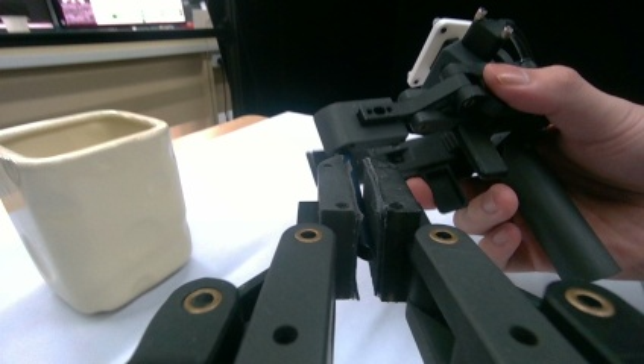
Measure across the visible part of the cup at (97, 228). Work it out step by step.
Real size ~ 13.3 cm
Edges: (75, 115), (114, 308)
Size in pixels = sqrt((114 - 75)**2 + (308 - 115)**2) = 197 px
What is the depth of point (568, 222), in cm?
16.0
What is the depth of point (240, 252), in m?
0.266
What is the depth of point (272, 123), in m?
0.572
